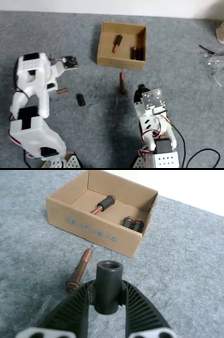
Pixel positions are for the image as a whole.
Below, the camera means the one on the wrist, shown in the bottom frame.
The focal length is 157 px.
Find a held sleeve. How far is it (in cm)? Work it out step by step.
Pixel: (109, 282)
Edges: (103, 314), (111, 260)
Size in the image = √((111 - 103)² + (314 - 260)²) = 55 px
Real size ≈ 4.1 cm
Depth = focal length × real size / size in the image = 157 × 4.1 / 55 = 11.7 cm
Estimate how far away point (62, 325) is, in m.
0.08
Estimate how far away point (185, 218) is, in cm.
36.7
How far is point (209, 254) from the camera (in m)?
0.30
